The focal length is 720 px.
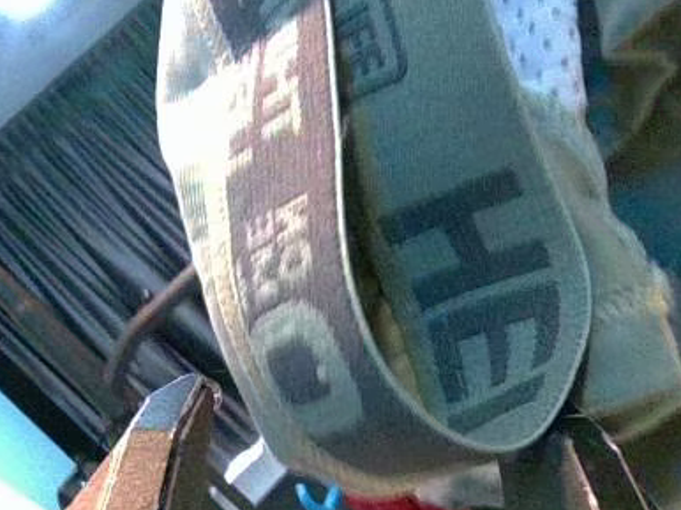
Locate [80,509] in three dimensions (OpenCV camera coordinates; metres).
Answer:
(-0.028, 0.028, 0.075)

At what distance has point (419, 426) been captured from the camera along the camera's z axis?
8.9cm

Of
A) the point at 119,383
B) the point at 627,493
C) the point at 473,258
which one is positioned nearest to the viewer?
the point at 627,493

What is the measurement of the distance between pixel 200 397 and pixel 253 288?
16mm

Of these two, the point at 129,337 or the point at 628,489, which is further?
the point at 129,337

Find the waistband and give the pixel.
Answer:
(362,217)

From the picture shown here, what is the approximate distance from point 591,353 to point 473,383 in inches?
0.76

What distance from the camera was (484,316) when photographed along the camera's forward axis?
10.7 centimetres

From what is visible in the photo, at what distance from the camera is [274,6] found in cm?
11.6

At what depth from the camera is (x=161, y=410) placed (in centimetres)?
9.1

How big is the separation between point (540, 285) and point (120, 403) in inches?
24.04

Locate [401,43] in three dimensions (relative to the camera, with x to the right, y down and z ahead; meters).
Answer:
(0.009, -0.032, 0.109)

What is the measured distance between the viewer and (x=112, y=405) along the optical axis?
649mm

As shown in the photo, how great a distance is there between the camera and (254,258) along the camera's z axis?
0.10 meters

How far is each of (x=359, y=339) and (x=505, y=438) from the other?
0.02m

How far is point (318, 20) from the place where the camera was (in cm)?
10.8

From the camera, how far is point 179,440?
3.34 inches

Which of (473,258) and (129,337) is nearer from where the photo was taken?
(473,258)
